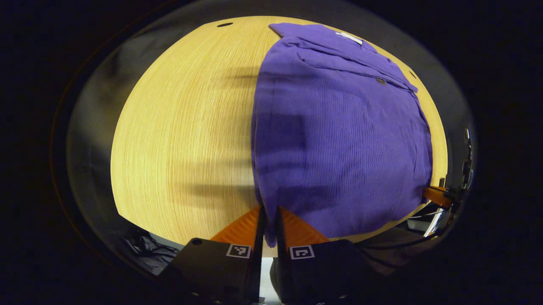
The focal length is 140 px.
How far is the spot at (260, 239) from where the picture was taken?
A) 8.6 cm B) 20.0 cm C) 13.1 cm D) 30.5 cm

A)

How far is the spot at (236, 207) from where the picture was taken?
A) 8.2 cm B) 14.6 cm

B)

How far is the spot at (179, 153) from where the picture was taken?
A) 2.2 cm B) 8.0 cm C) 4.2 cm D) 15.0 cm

D)

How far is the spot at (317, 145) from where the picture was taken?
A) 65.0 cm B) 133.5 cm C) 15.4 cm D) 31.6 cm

C)

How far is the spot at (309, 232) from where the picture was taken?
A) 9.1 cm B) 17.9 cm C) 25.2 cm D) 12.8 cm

A)

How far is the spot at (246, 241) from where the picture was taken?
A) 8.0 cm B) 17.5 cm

A)

